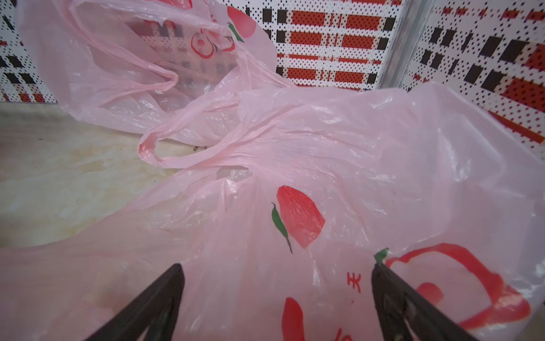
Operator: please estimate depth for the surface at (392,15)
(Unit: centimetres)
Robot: 39.3
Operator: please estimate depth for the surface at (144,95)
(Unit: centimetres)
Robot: 34.4
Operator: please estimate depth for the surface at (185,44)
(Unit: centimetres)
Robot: 39.0
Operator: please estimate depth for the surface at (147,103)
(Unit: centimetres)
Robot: 34.7
